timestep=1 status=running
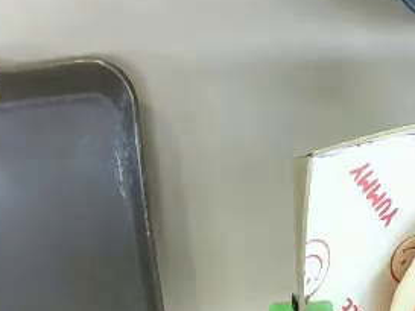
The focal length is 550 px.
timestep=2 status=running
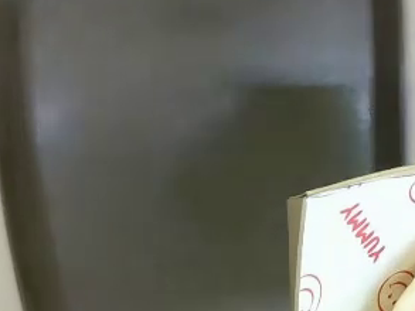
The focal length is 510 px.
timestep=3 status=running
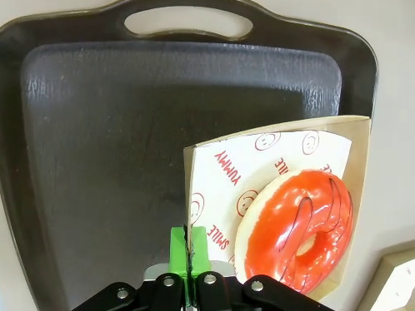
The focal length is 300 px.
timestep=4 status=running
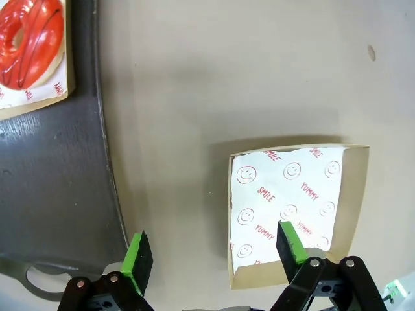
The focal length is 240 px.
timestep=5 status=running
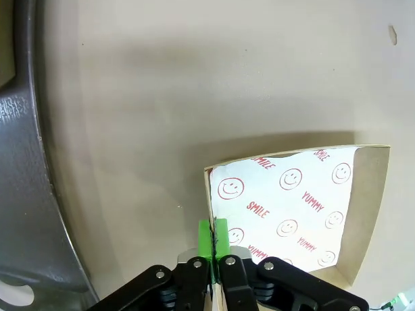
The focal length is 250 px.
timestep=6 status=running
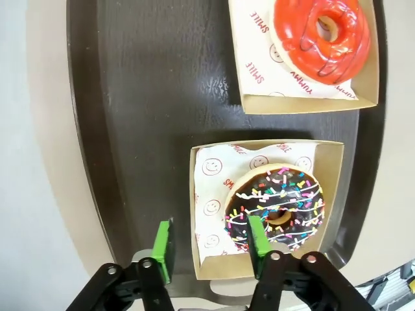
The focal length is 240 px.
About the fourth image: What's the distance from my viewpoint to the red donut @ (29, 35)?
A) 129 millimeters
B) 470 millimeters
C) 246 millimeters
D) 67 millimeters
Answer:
A
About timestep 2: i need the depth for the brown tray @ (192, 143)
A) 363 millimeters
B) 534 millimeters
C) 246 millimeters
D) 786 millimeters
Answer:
A
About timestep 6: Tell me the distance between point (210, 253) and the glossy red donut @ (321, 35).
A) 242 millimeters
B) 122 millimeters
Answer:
A
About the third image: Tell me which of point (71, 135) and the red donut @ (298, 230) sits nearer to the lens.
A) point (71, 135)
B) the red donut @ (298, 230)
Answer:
B
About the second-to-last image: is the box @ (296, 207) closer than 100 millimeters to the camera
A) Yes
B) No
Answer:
B
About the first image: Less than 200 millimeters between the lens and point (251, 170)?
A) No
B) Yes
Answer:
A
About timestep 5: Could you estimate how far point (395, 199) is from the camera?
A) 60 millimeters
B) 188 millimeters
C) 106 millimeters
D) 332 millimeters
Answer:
B
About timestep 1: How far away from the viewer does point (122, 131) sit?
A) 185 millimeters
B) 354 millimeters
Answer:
B
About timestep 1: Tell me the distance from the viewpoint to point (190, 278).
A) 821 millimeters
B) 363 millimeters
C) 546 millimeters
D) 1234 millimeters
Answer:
B
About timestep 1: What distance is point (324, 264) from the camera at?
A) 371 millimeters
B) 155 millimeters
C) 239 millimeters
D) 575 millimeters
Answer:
B
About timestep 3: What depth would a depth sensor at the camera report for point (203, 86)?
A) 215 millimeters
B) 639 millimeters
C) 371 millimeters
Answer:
A
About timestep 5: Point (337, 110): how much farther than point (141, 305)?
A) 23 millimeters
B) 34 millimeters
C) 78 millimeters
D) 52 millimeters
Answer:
C
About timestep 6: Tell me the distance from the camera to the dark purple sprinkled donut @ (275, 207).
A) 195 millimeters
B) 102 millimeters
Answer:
A
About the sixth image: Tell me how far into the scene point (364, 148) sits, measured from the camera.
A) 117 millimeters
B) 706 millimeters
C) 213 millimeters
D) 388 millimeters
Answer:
C
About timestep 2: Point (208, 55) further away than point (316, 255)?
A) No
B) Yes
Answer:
B
